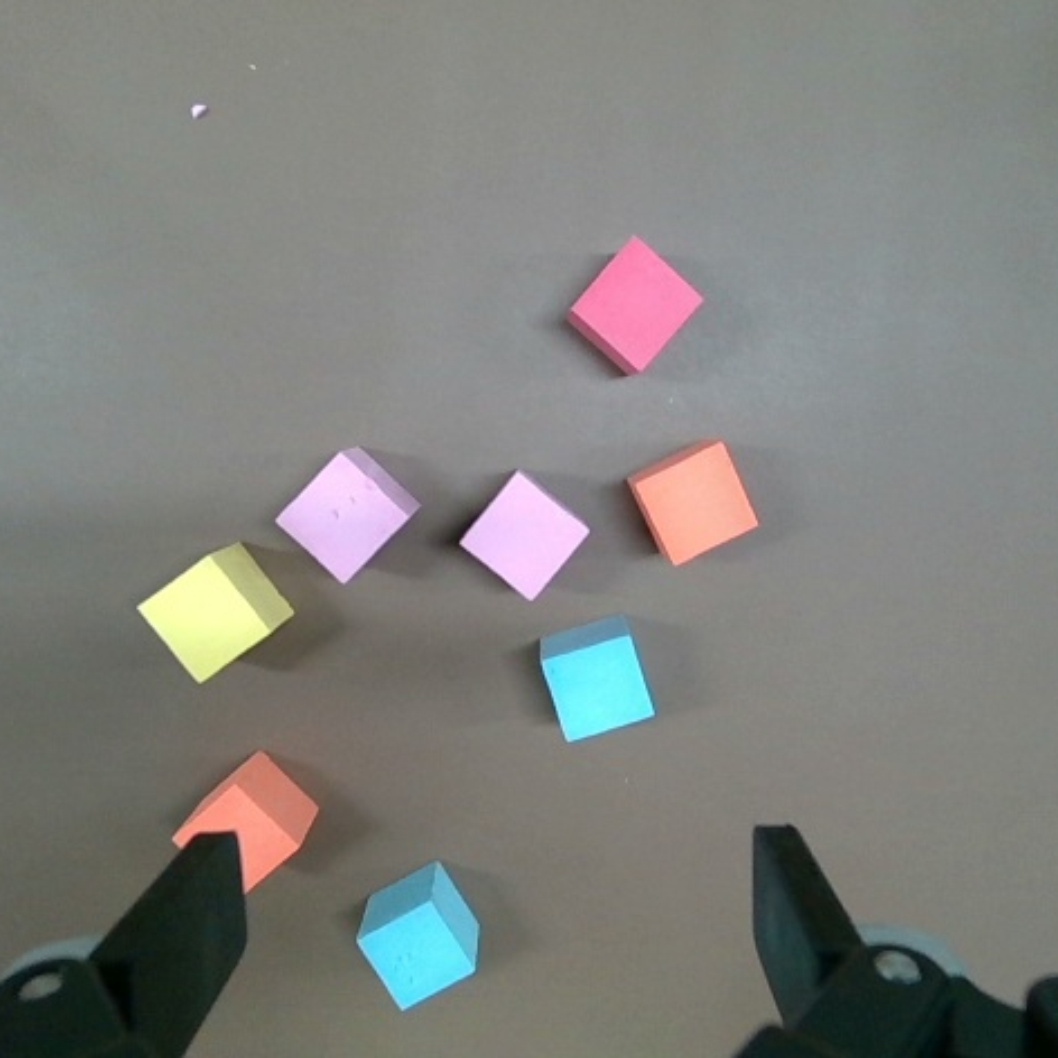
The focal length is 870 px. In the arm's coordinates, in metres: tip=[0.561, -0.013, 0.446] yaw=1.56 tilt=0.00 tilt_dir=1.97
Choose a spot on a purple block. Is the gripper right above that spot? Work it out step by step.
Purple block: at (355, 507)
Spot straight below the gripper: (532, 547)
Gap right in the picture ≈ -0.111 m
Gap up in the picture ≈ 0.027 m
Picture right, in the arm's axes = (cos(yaw), sin(yaw)) = (cos(1.56), sin(1.56)) = (0.011, 1.000)
Picture up, in the arm's axes = (-sin(yaw), cos(yaw)) = (-1.000, 0.011)
Move = gap right · picture right + gap up · picture up = -0.111 · (0.011, 1.000) + 0.027 · (-1.000, 0.011) = (-0.028, -0.111) m
Target = tip + move = (0.561, -0.013) + (-0.028, -0.111) = (0.533, -0.124) m
Distance to move = √((-0.028)² + (-0.111)²) = 0.114 m
Lined up (within 0.02 m)? 0.114 ≥ 0.02, so no
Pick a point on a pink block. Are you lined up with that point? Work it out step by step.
Pink block: at (637, 301)
Spot straight below the gripper: (532, 547)
Gap right in the picture ≈ 0.066 m
Gap up in the picture ≈ 0.153 m
Picture right, in the arm's axes = (cos(yaw), sin(yaw)) = (cos(1.56), sin(1.56)) = (0.011, 1.000)
Picture up, in the arm's axes = (-sin(yaw), cos(yaw)) = (-1.000, 0.011)
Move = gap right · picture right + gap up · picture up = 0.066 · (0.011, 1.000) + 0.153 · (-1.000, 0.011) = (-0.152, 0.068) m
Target = tip + move = (0.561, -0.013) + (-0.152, 0.068) = (0.409, 0.055) m
Distance to move = √((-0.152)² + 0.068²) = 0.167 m
Lined up (within 0.02 m)? 0.167 ≥ 0.02, so no
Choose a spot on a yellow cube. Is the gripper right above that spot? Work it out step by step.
Yellow cube: at (220, 608)
Spot straight below the gripper: (532, 547)
Gap right in the picture ≈ -0.200 m
Gap up in the picture ≈ -0.036 m
Picture right, in the arm's axes = (cos(yaw), sin(yaw)) = (cos(1.56), sin(1.56)) = (0.011, 1.000)
Picture up, in the arm's axes = (-sin(yaw), cos(yaw)) = (-1.000, 0.011)
Move = gap right · picture right + gap up · picture up = -0.200 · (0.011, 1.000) + (-0.036) · (-1.000, 0.011) = (0.034, -0.200) m
Target = tip + move = (0.561, -0.013) + (0.034, -0.200) = (0.595, -0.213) m
Distance to move = √(0.034² + (-0.200)²) = 0.203 m
Lined up (within 0.02 m)? 0.203 ≥ 0.02, so no
